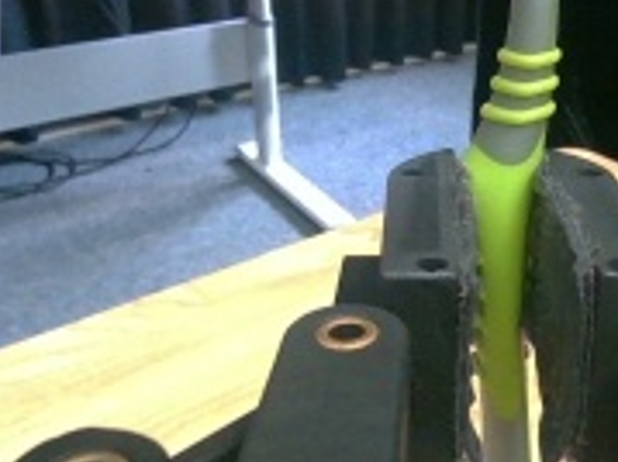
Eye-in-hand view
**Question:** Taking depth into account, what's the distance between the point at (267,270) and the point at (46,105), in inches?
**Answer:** ~51 inches

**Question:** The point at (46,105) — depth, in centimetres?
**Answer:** ~164 centimetres

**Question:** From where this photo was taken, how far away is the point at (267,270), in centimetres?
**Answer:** ~48 centimetres

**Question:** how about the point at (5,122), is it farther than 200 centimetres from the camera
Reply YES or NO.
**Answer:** NO

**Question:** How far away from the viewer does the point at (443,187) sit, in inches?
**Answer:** ~4 inches

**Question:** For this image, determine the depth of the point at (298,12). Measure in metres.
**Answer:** ~2.33 metres

